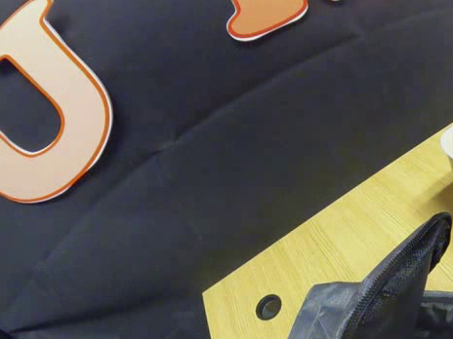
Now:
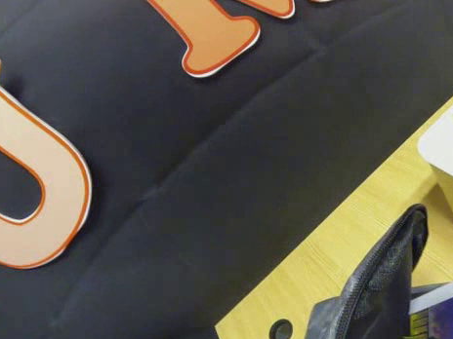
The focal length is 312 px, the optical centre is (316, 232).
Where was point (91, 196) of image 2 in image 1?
[108, 138]
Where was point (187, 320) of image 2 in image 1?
[176, 282]
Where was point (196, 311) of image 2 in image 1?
[187, 274]
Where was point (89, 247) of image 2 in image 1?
[93, 190]
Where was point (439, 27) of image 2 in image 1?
out of view
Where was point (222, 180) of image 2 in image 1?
[240, 145]
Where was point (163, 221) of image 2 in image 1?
[174, 176]
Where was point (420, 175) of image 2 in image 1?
[435, 175]
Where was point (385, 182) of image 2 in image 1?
[398, 175]
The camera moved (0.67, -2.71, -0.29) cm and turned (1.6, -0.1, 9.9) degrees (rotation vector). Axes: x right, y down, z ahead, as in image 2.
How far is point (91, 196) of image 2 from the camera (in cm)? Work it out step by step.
In image 1: (108, 138)
Lens distortion: too large to triangulate
Estimated depth ~ 34.4 cm
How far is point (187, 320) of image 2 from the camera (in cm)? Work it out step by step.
In image 1: (176, 282)
Lens distortion: too large to triangulate
Estimated depth ~ 59.2 cm
